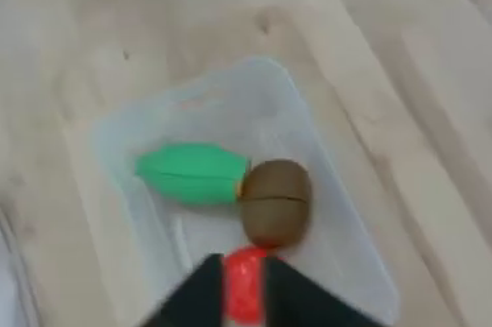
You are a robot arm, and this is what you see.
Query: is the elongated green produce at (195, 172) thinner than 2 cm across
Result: No.
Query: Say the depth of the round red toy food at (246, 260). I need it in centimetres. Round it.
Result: 30 cm.
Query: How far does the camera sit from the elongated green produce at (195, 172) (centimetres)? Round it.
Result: 30 cm.
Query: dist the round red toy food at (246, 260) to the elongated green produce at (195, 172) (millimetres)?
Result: 72 mm.
